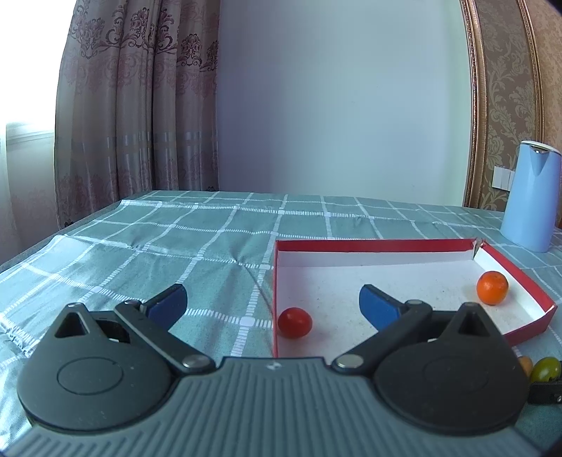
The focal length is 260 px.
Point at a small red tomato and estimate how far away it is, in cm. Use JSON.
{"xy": [293, 322], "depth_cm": 20.0}
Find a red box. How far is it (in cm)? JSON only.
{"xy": [319, 276], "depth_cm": 29.7}
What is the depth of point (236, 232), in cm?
42.2
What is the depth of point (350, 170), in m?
1.138
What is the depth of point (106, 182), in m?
0.773
